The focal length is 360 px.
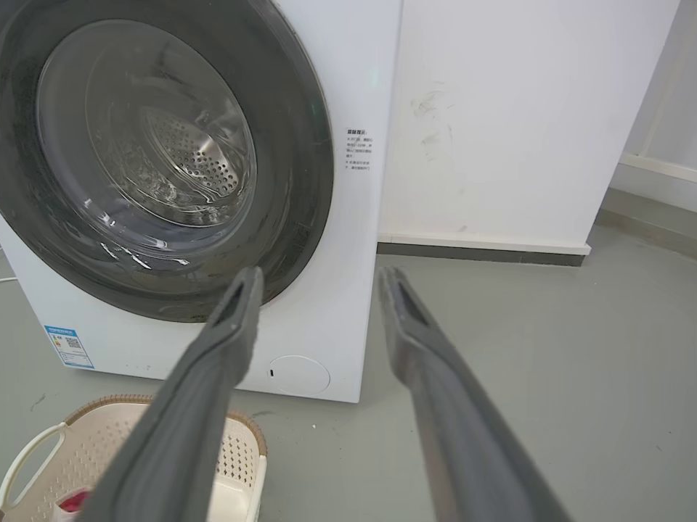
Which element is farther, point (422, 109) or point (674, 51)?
point (674, 51)

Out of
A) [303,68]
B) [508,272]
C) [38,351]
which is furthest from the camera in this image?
[508,272]

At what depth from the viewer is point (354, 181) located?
44.4 centimetres

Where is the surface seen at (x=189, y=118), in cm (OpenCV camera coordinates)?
(-20.9, -18.8, 45.4)

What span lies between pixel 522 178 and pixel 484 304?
36.6cm

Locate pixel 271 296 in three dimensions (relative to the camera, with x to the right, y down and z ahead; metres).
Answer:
(-0.107, 0.049, 0.494)

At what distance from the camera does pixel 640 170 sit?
4.701ft

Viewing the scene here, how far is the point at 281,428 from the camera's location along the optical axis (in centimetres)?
65.8

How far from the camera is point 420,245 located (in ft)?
3.798

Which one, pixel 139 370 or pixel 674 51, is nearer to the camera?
pixel 139 370

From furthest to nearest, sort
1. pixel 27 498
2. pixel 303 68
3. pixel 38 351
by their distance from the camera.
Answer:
pixel 38 351 > pixel 27 498 > pixel 303 68

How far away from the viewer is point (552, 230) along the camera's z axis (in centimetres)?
112.1

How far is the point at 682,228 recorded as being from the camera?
134.8 cm

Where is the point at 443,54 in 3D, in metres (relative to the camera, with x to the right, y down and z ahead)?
(0.227, -0.500, 0.885)

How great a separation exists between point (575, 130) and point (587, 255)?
1.518ft

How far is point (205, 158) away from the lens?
0.485 metres

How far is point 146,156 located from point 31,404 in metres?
0.574

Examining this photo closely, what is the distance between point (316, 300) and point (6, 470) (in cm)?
60.3

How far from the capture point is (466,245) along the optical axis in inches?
44.86

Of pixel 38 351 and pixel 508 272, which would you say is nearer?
pixel 38 351

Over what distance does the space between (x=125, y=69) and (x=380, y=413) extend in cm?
69.1

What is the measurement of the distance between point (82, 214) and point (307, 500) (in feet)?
1.842

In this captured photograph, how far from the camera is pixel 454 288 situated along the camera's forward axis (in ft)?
3.460
